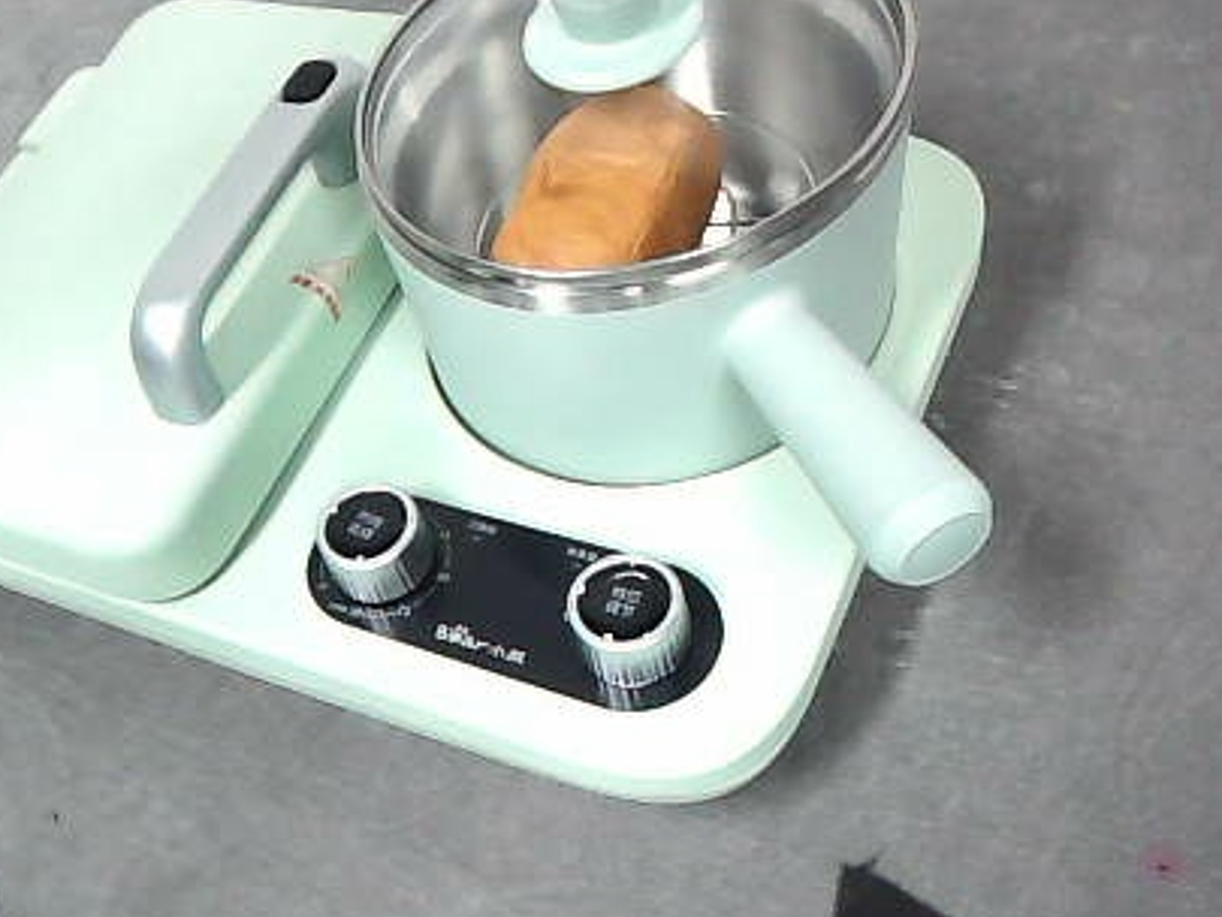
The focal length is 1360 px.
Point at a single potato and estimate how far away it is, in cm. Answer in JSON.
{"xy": [611, 179], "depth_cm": 37.4}
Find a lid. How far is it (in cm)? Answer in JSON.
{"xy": [629, 28], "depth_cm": 35.3}
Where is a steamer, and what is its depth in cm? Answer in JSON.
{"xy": [629, 357], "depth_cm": 36.8}
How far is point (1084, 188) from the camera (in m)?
0.509
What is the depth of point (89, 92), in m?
0.553
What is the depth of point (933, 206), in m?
0.449
